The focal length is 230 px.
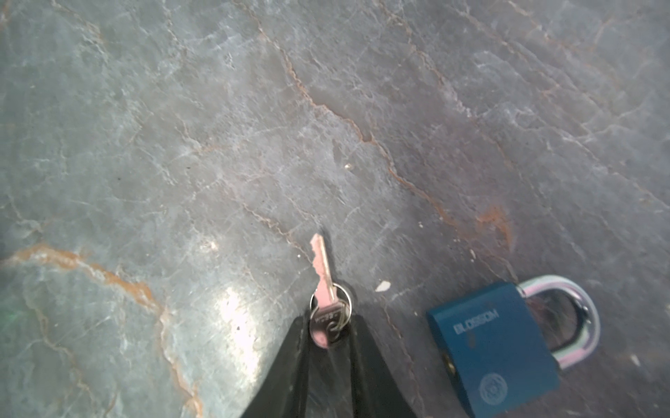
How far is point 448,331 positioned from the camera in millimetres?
88

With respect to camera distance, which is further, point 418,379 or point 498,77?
point 498,77

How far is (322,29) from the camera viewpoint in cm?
12.6

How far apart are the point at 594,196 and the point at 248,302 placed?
165mm

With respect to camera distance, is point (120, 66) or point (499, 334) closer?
point (499, 334)

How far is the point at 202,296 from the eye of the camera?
10.4 cm

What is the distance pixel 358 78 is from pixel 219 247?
0.10 metres

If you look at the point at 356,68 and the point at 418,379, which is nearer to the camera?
the point at 418,379

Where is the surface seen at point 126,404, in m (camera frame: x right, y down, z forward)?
(-0.084, 0.079, 0.097)

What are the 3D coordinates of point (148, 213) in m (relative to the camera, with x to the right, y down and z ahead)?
(-0.085, 0.006, 0.110)

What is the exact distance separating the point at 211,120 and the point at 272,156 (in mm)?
36

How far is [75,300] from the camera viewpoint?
0.10 metres

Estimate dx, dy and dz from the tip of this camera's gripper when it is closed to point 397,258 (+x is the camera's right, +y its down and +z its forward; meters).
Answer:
(0.032, -0.026, 0.011)

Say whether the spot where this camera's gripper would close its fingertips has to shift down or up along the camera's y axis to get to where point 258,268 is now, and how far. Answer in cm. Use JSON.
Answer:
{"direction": "up", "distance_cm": 2.2}

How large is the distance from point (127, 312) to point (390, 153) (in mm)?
137

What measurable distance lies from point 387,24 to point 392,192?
0.09 meters

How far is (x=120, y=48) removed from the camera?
12.5cm

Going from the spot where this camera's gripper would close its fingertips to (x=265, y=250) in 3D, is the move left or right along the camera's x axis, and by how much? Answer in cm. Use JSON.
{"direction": "left", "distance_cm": 2.8}

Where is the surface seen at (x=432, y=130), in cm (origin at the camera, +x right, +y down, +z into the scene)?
(5.1, -3.2, 11.6)

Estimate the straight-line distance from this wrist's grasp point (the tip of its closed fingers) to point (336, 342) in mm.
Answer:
8

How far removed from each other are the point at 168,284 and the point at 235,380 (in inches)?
1.91

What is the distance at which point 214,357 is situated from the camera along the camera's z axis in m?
0.10

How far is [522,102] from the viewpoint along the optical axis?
0.12 m

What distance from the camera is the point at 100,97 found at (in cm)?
12.0

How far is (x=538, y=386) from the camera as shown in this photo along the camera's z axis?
0.280 feet
